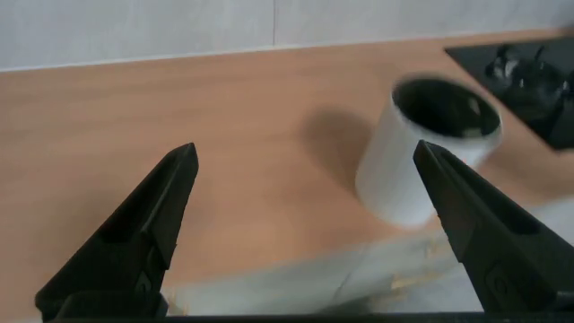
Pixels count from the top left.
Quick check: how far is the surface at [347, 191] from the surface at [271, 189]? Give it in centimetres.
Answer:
13.8 centimetres
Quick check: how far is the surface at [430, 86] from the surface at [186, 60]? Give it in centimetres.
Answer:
59.9 centimetres
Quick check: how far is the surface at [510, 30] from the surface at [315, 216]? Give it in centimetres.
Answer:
108.4 centimetres
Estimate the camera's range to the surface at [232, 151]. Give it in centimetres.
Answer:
56.6 centimetres
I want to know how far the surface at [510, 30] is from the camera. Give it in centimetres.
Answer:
101.8 centimetres
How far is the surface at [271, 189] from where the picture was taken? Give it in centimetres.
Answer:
51.8 centimetres
